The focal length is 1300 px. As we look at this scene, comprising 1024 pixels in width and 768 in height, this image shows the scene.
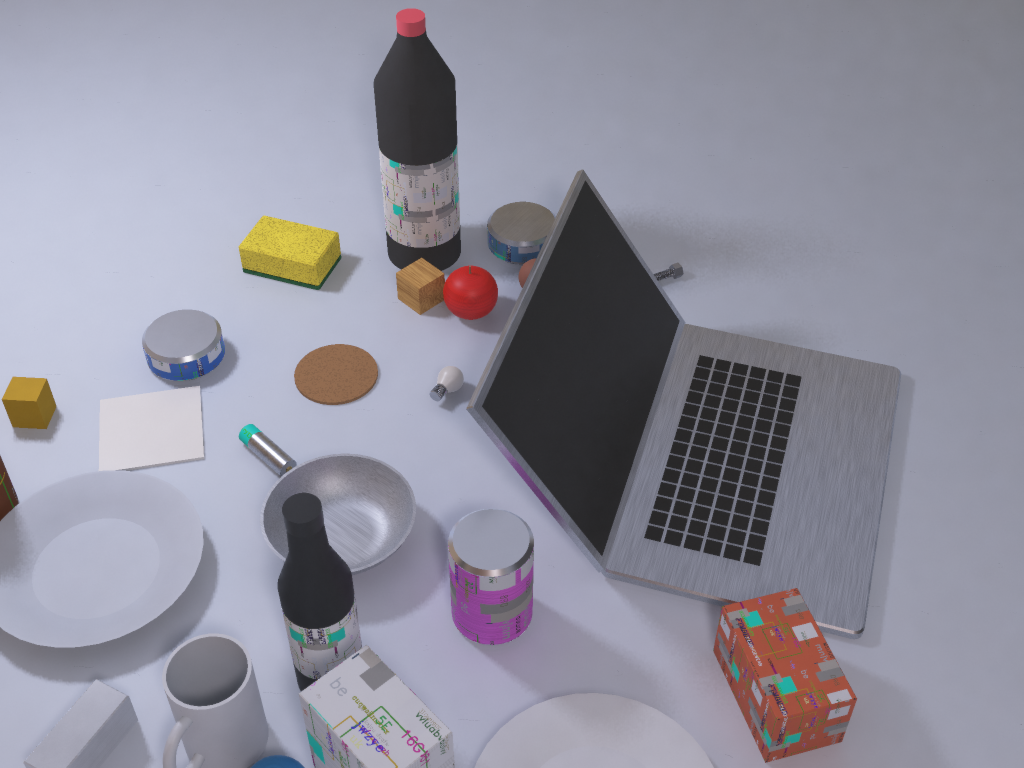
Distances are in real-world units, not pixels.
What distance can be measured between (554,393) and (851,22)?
3.360 feet

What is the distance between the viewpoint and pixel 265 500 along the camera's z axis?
124.0 centimetres

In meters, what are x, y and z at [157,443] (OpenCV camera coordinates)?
(-0.364, 0.061, 1.338)

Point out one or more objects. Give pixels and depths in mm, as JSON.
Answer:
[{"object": "bulb", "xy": [447, 382], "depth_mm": 1375}, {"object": "coaster", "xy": [336, 374], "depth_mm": 1409}]

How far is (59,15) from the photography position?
1.954 meters

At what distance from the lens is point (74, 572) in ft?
4.008

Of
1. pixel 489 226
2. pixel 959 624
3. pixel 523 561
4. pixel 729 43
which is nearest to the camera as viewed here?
pixel 523 561

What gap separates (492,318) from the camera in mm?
1479

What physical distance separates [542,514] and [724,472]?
187mm

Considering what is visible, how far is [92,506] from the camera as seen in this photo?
4.172 feet

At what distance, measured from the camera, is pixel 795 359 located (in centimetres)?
141.5

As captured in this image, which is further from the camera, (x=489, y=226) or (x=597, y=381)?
(x=489, y=226)

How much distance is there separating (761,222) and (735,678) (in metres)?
0.672

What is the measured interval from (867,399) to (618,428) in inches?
11.11

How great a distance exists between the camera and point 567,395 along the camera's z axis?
48.50 inches

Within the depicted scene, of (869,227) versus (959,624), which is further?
(869,227)

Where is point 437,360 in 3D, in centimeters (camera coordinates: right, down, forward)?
(-8.2, -2.6, 143.0)

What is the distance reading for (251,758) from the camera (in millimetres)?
1082
